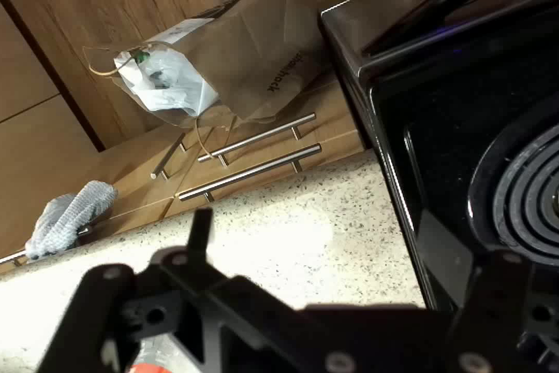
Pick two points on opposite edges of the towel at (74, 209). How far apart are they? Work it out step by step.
Physical span ≈ 16.2 cm
Edge pixels: (28, 258), (100, 182)
Apparent span = √((100 − 28)² + (258 − 182)²) = 105 px
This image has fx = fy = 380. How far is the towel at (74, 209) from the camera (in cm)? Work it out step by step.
Depth = focal length × physical span / apparent span = 380 × 16.2 / 105 = 58.6 cm
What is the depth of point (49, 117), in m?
1.123
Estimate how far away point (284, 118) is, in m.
0.693
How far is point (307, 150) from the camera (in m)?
0.509
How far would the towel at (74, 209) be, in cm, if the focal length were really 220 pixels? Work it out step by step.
Depth = focal length × physical span / apparent span = 220 × 16.2 / 105 = 33.9 cm
